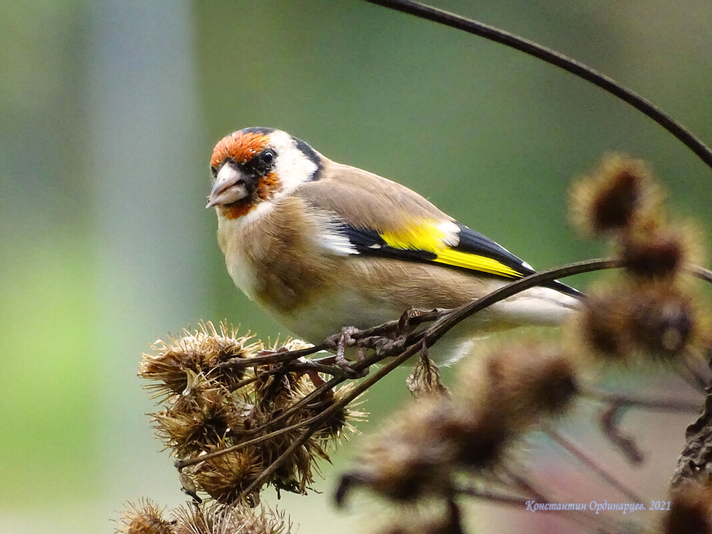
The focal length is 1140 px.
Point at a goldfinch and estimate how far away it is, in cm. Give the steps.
Location: (357, 247)
Endpoints: (212, 193), (559, 321)
Size in pixels = √((559 − 212)² + (321 − 193)²) = 370 px
Real size ≈ 10.6 cm
Distance = focal length × real size / size in pixels = 1140 × 10.6 / 370 = 32.7 cm
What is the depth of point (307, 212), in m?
0.329
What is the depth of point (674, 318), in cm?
19.9
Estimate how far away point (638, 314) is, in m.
0.200
